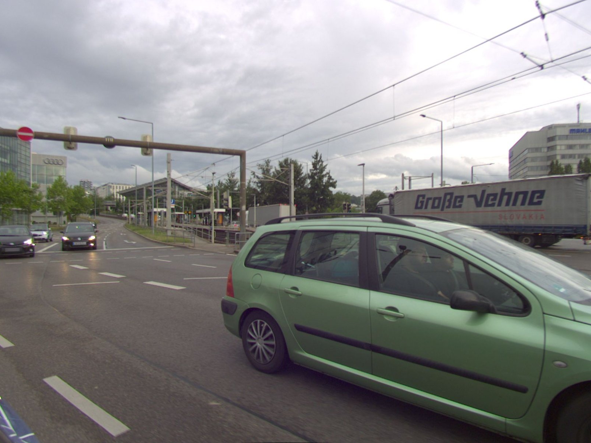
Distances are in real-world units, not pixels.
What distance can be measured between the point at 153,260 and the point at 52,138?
6.99m

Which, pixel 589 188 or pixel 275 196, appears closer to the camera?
pixel 589 188

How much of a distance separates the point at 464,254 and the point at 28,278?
11.4 meters

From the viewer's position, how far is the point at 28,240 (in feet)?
58.8

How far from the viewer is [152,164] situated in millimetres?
36817

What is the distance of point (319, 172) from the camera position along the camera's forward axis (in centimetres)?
5765

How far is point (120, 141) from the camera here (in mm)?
17024

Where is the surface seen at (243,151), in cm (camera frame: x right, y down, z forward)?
(-284, -367, 1990)

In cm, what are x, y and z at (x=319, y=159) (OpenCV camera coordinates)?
(379, -963, 5877)

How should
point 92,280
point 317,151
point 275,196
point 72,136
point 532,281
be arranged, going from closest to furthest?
point 532,281 < point 92,280 < point 72,136 < point 317,151 < point 275,196

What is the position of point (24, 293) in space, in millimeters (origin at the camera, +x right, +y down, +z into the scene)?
(-5977, 1544, 8017)

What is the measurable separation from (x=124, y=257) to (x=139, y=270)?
16.6 feet

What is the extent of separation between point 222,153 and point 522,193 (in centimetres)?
1767

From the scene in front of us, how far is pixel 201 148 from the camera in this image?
1886 cm

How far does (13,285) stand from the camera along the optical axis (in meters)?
8.97

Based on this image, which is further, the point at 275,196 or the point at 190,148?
the point at 275,196

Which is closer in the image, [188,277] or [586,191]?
[188,277]

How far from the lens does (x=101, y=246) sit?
79.8 ft

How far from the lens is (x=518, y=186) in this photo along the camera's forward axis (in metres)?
22.3

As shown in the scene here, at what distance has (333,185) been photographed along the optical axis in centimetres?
5783

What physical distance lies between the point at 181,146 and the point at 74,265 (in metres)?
7.69

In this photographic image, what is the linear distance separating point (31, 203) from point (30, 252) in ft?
190

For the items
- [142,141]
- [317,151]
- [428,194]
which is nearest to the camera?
[142,141]
